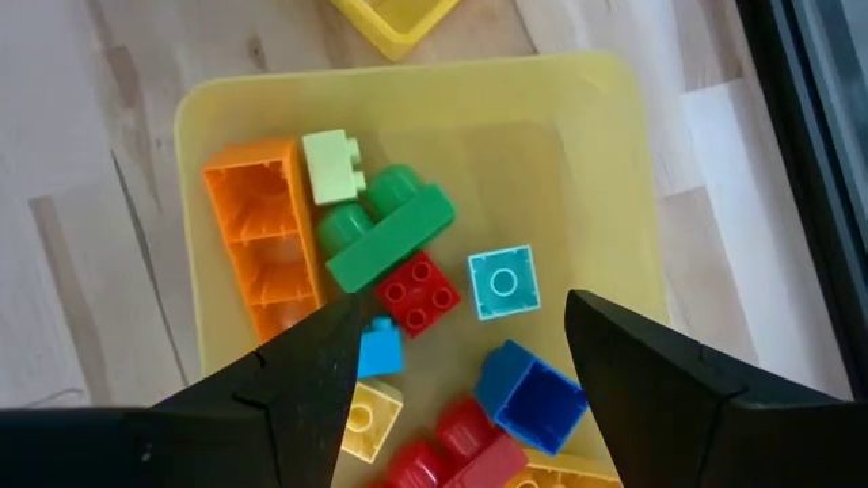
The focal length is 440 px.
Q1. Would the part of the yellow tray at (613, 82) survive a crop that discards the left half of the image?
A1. yes

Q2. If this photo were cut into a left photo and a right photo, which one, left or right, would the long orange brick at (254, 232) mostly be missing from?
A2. right

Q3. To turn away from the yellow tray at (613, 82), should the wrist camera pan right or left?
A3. left

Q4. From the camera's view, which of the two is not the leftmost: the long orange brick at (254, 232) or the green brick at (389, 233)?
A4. the green brick

